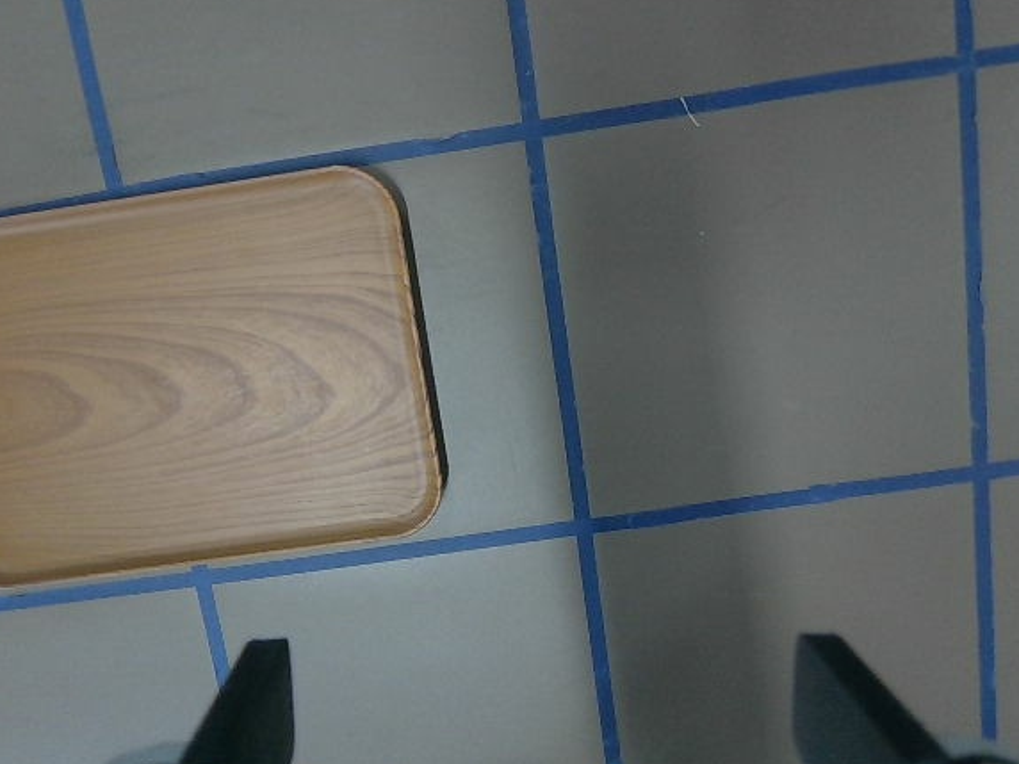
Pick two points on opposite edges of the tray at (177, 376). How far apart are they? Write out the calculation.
Actual size: about 22.3 cm
Edges: (139, 199), (193, 560)
Size in pixels = sqrt((193 - 139)^2 + (560 - 199)^2) = 365 px
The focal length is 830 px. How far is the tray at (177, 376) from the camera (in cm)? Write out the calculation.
Depth = focal length * actual size / size in pixels = 830 * 22.3 / 365 = 50.7 cm
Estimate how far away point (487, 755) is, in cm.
54.3
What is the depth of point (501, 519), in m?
0.511
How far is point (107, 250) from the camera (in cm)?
48.2
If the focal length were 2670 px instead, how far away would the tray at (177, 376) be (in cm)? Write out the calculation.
Depth = focal length * actual size / size in pixels = 2670 * 22.3 / 365 = 163.1 cm
